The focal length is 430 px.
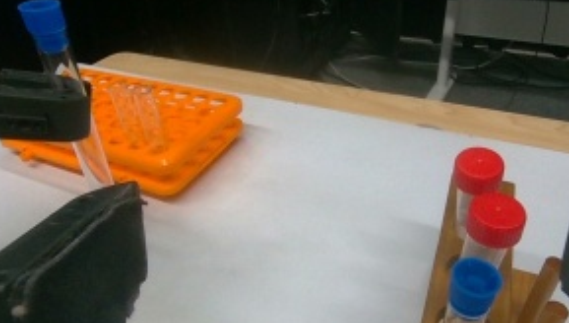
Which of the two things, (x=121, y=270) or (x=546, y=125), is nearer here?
(x=121, y=270)

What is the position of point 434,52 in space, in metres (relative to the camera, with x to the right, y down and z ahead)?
(0.745, -0.543, 2.101)

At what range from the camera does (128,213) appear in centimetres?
8.0

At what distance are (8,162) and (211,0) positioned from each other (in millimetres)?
1304

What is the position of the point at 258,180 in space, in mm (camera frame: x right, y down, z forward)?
(-23, 18, 400)

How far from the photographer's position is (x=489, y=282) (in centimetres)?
14.1

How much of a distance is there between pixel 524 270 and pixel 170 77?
1.746ft

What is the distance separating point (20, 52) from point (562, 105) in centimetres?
186.5

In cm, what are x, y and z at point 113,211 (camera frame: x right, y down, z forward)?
(-3.0, 0.9, 7.7)

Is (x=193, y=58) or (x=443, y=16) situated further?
(x=443, y=16)

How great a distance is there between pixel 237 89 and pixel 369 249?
34.9cm

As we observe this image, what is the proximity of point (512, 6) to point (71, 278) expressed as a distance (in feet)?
5.82

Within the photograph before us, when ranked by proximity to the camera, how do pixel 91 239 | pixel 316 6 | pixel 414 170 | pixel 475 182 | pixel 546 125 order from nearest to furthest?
pixel 91 239
pixel 475 182
pixel 414 170
pixel 546 125
pixel 316 6

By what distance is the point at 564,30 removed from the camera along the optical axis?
1.51 metres

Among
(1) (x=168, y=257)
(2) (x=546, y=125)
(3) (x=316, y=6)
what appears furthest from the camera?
(3) (x=316, y=6)

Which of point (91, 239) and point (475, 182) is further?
point (475, 182)

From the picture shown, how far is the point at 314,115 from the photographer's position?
48.6cm

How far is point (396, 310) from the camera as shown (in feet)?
0.90

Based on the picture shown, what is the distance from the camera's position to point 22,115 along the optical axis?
0.20 m

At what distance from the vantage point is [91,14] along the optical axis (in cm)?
147.8

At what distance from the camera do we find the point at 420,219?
33.7cm

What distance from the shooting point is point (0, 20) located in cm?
121.1
